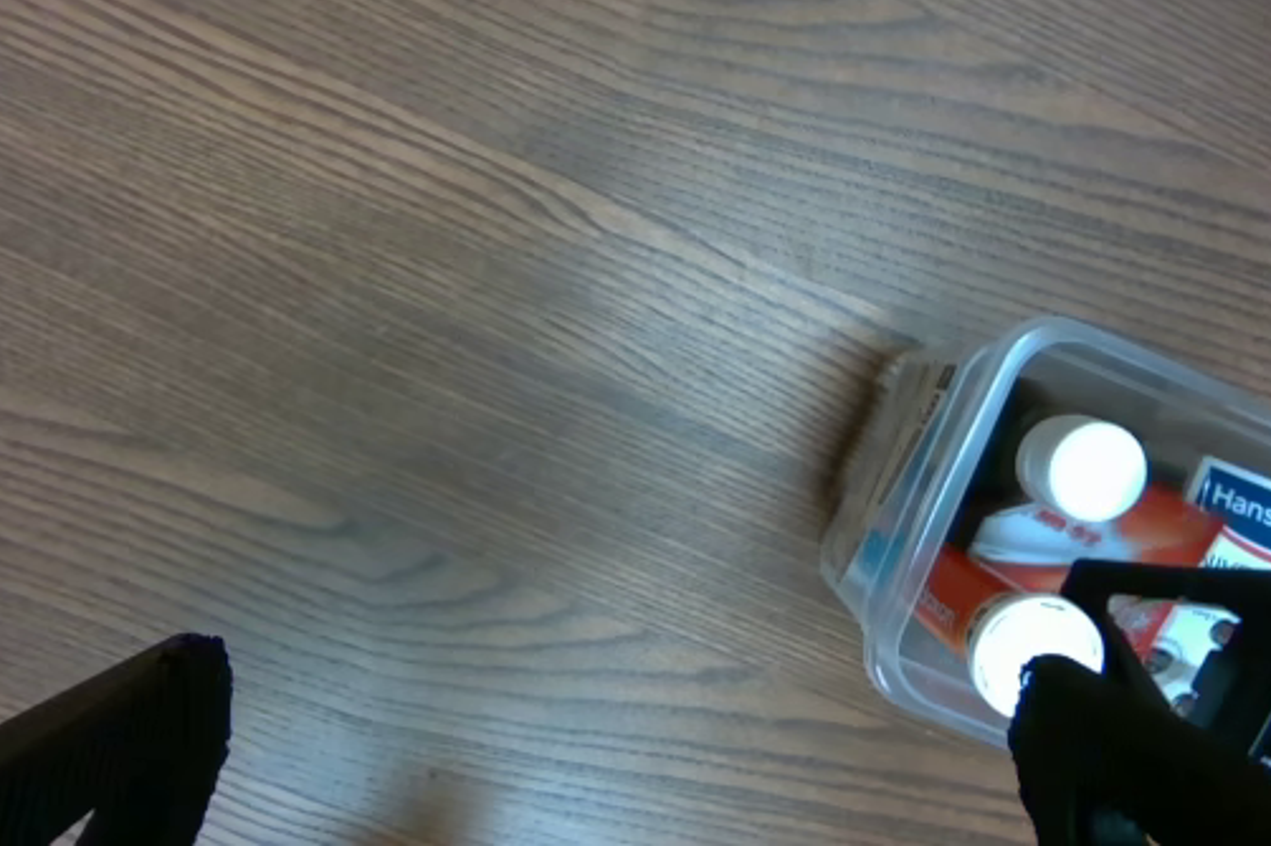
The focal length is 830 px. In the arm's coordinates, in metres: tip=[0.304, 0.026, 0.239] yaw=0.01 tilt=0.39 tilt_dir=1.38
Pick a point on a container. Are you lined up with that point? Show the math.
Container: at (1062, 363)
Spot straight below the gripper: (566, 430)
Offset right in the image: about 0.157 m
Offset up in the image: about 0.033 m
Image right, in the arm's axes = (cos(yaw), sin(yaw)) = (cos(0.01), sin(0.01)) = (1.000, 0.010)
Image up, in the arm's axes = (-sin(yaw), cos(yaw)) = (-0.010, 1.000)
Move = offset right * image right + offset up * image up = 0.157 * (1.000, 0.010) + 0.033 * (-0.010, 1.000) = (0.157, 0.035) m
Target = tip + move = (0.304, 0.026) + (0.157, 0.035) = (0.461, 0.061) m
Length of the move = sqrt(0.157^2 + 0.035^2) = 0.161 m
Lined up (within 0.02 m)? 0.161 >= 0.02, so no
